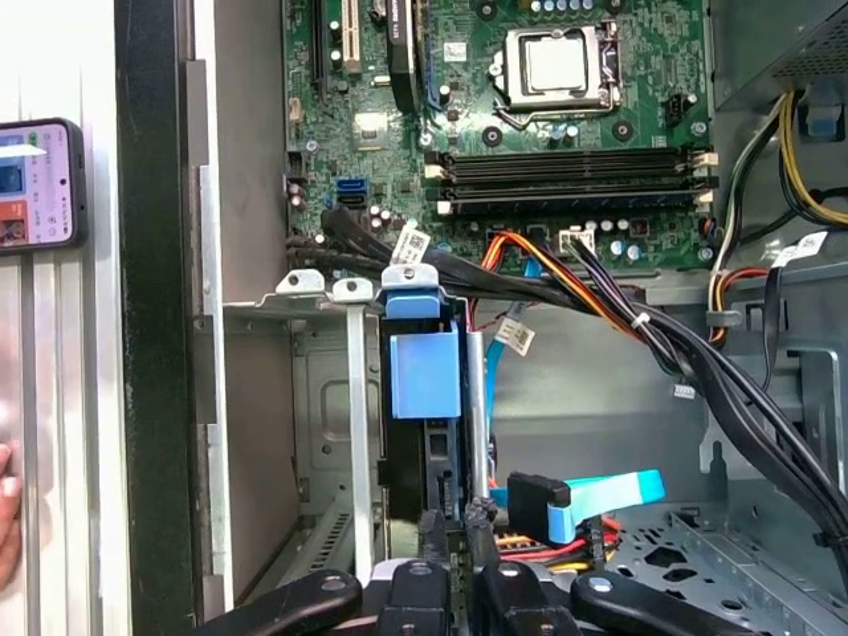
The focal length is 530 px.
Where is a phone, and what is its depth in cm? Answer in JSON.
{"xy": [40, 179], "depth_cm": 31.4}
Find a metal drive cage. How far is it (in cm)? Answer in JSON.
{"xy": [325, 298], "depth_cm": 17.8}
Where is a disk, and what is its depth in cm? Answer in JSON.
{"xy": [424, 378], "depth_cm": 16.1}
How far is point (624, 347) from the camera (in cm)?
31.5
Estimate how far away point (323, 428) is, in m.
0.315
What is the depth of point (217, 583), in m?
0.152
